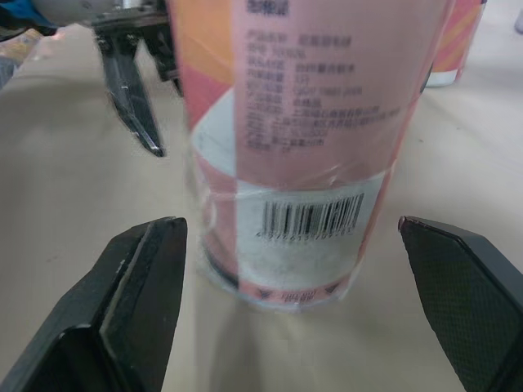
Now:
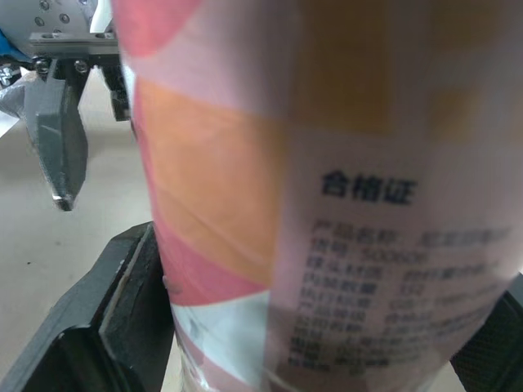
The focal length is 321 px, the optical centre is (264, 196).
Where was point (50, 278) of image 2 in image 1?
[101, 165]
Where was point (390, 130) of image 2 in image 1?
out of view
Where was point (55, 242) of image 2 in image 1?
[96, 146]
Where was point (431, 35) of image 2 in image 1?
out of view
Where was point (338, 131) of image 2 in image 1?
out of view
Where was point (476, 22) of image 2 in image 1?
out of view
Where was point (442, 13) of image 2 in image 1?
out of view
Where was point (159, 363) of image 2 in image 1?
on the gripper
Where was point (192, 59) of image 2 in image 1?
out of view
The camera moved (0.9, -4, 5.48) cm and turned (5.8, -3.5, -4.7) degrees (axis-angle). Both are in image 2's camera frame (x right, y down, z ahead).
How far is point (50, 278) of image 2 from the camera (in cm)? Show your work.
Same point in image 1: (101, 165)
Lens distortion: small
Without the rotation = (101, 165) rotated by (-5.8, 3.5, 4.7) degrees = (128, 186)
Parallax in y = 186 - 278 = -92 px
Pixels from centre = 186 - 196 = -10 px
Depth = (focal length · move down - pixels from centre · move ahead) / parallax = (321 · (-4) - (-10) · 5.48) / (-92) = (-1284 - (-54.8)) / (-92) = -1229.2 / (-92) = 13.4 cm
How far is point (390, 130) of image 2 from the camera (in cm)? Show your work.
Same point in image 1: out of view, so can't triangulate
Depth ≈ 4.1 cm
